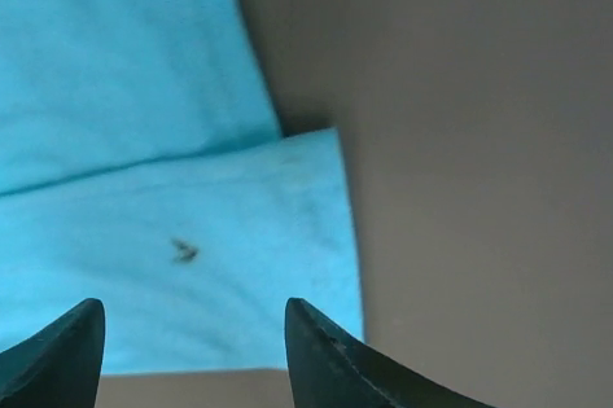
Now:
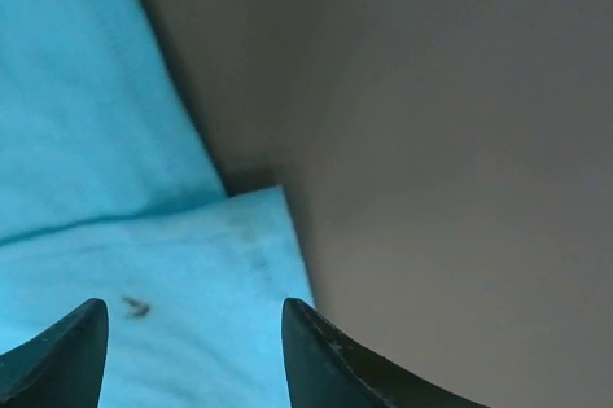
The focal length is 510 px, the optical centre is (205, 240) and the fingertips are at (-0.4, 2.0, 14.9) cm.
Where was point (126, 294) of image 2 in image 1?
[176, 237]
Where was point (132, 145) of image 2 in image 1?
[198, 84]
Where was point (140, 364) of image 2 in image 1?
[181, 312]
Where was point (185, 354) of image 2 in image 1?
[226, 301]
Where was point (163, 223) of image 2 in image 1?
[219, 163]
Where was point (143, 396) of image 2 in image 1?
[180, 346]
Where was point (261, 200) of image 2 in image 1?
[315, 141]
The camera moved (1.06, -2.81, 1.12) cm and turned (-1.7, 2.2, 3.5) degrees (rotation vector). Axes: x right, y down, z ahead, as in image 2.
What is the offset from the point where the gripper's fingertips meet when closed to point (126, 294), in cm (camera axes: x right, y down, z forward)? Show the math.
Match in image 1: (176, 237)
Lens distortion: small
With the camera's turn undone = (176, 237) rotated by (1.7, -2.2, -3.5) degrees = (156, 224)
Shift in y = 224 - 294 = -70 px
Pixels from centre = 224 - 240 = -16 px
Depth = (focal length × move down - pixels from centre × move ahead) / shift = (510 × (-2.81) - (-16) × 1.12) / (-70) = (-1433.1 - (-17.92)) / (-70) = -1415.18 / (-70) = 20.2 cm
Right of the camera = (x - centre x) × depth / focal length = (126 - 205) × 20.2 / 510 = -3.1 cm
Down from the camera = (y - centre y) × depth / focal length = (294 - 240) × 20.2 / 510 = 2.1 cm
From the fingertips = (right, down, depth) - fingertips = (-3.1, 2.1, 20.2) - (-0.4, 2.0, 14.9) = (-2.7, 0.1, 5.3) cm
Would closing now pinch that exact spot? no
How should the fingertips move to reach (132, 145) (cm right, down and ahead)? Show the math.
Match in image 1: (198, 84)
Lens distortion: small
With the camera's turn undone = (198, 84) rotated by (1.7, -2.2, -3.5) degrees = (168, 68)
Shift in y = 68 - 145 = -77 px
Pixels from centre = 68 - 240 = -172 px
Depth = (focal length × move down - pixels from centre × move ahead) / shift = (510 × (-2.81) - (-172) × 1.12) / (-77) = (-1433.1 - (-192.64)) / (-77) = -1240.46 / (-77) = 16.1 cm
Right of the camera = (x - centre x) × depth / focal length = (132 - 205) × 16.1 / 510 = -2.3 cm
Down from the camera = (y - centre y) × depth / focal length = (145 - 240) × 16.1 / 510 = -3.0 cm
From the fingertips = (right, down, depth) - fingertips = (-2.3, -3.0, 16.1) - (-0.4, 2.0, 14.9) = (-1.9, -5.0, 1.2) cm
Would closing now pinch that exact spot? no
